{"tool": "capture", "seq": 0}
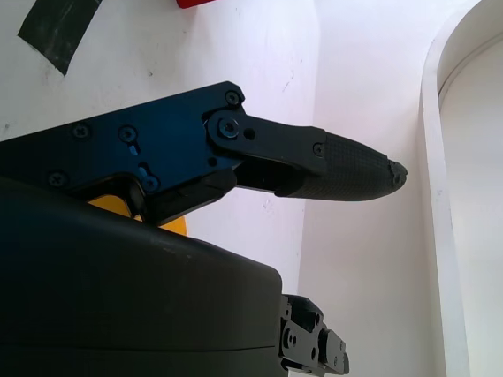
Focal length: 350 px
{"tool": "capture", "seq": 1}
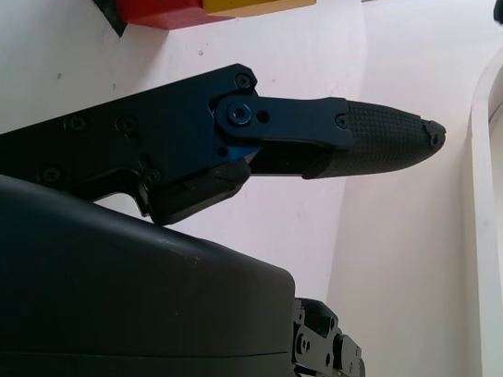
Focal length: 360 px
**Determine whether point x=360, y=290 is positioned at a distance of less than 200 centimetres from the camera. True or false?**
true

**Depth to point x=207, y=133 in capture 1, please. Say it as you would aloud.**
nine centimetres

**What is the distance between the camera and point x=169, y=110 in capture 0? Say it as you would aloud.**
eight centimetres

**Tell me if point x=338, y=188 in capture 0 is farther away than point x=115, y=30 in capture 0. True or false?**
false

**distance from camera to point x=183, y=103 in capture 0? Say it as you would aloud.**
nine centimetres

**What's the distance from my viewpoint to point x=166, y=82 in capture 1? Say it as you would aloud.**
twenty-three centimetres

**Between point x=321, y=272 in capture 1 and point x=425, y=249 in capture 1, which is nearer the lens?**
point x=321, y=272 in capture 1

